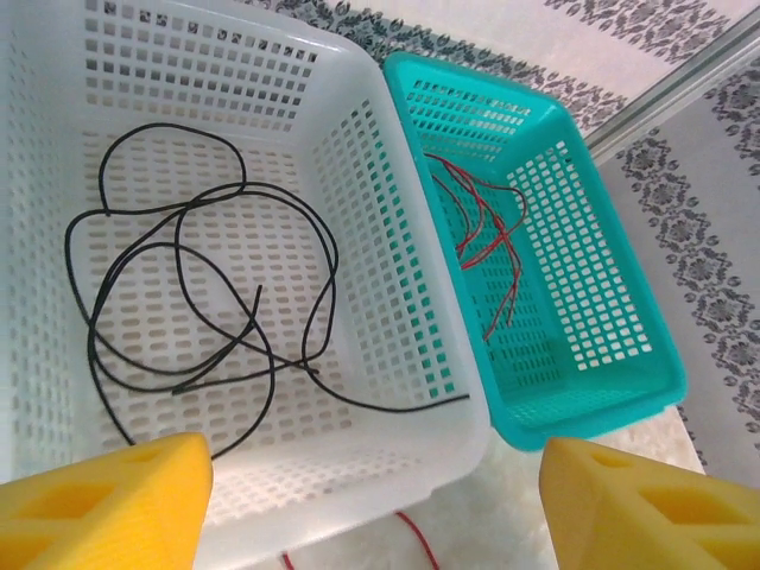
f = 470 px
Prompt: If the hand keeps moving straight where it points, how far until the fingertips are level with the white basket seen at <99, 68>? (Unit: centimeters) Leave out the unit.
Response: 29.3

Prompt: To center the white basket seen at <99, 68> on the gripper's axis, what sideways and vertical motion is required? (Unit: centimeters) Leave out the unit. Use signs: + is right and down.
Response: -19.7, -6.9

